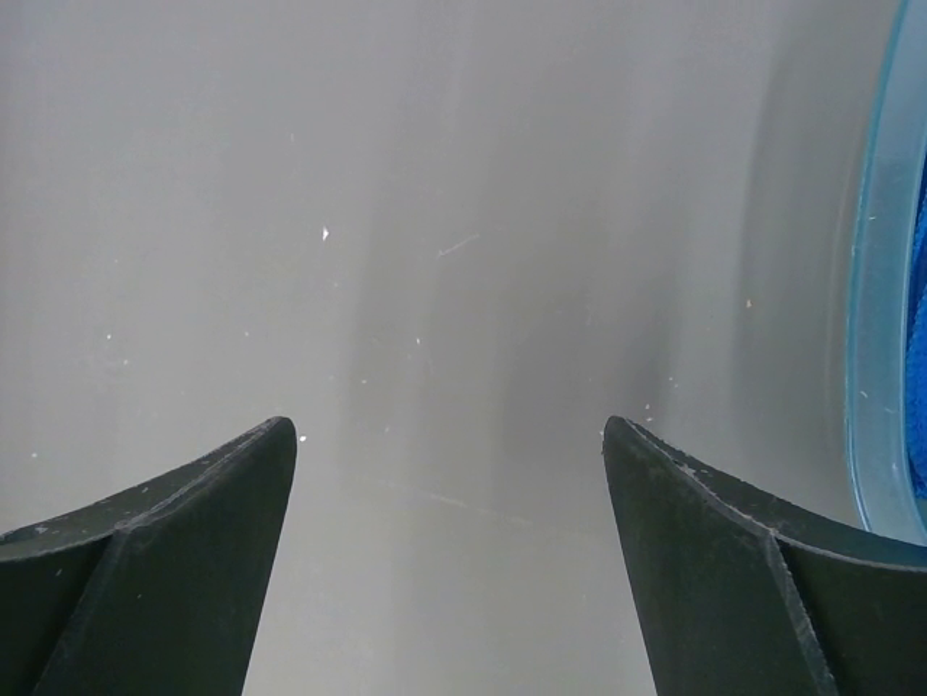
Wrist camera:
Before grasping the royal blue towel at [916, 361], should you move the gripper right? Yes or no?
yes
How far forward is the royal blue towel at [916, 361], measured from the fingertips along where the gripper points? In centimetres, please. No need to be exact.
Looks like 4 cm.
